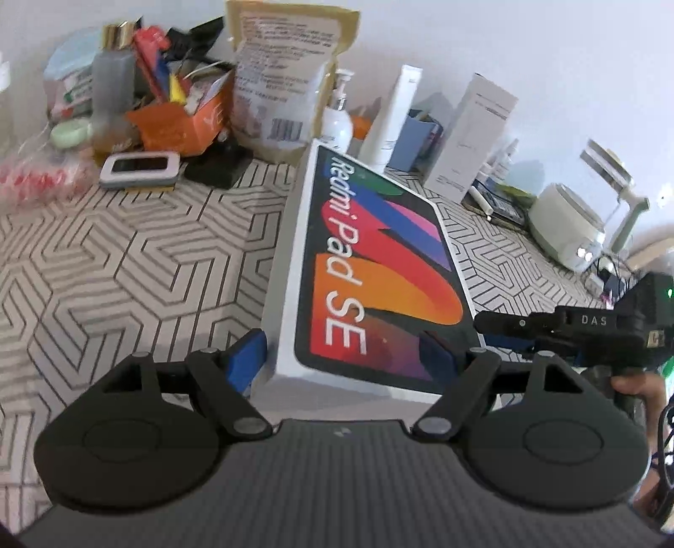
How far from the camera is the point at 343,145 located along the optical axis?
0.436m

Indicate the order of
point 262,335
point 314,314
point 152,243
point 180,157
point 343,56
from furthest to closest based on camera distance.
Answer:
point 343,56
point 180,157
point 152,243
point 314,314
point 262,335

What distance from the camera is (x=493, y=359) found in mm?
88

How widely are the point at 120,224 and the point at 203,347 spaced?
163mm

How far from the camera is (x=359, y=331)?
164 mm

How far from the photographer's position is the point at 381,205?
10.77 inches

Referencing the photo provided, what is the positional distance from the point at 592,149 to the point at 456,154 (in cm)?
27.9

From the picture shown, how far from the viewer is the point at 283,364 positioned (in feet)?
0.422

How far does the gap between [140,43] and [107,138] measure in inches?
4.85

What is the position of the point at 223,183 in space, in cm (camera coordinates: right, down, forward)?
(-13.7, -8.9, 33.9)

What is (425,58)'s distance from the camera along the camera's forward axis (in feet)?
1.486

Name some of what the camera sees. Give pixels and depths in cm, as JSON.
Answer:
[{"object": "tablet box", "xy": [379, 269], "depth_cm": 21.0}, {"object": "pump bottle", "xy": [339, 113], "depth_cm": 41.2}, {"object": "patterned counter", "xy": [126, 261], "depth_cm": 23.1}, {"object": "paper bag", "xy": [286, 76], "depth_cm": 33.5}]

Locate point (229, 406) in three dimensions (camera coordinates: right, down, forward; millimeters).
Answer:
(-27, 35, 65)

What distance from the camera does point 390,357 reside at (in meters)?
0.162

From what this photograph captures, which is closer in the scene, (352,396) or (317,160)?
(352,396)

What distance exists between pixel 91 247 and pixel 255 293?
16.9 cm

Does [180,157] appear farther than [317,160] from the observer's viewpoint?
Yes

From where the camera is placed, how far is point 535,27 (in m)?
0.379
